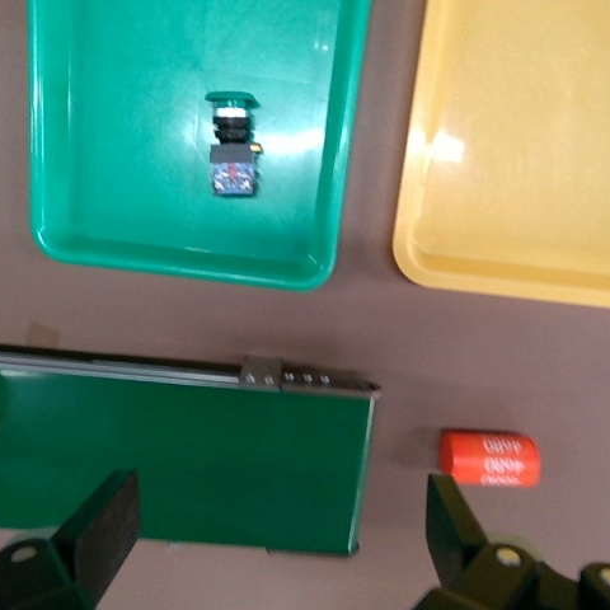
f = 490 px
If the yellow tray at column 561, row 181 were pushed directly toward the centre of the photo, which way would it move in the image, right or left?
left
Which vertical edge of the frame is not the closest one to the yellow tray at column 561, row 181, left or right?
left
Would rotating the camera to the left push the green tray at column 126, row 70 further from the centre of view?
no
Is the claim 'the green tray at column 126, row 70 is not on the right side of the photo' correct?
yes
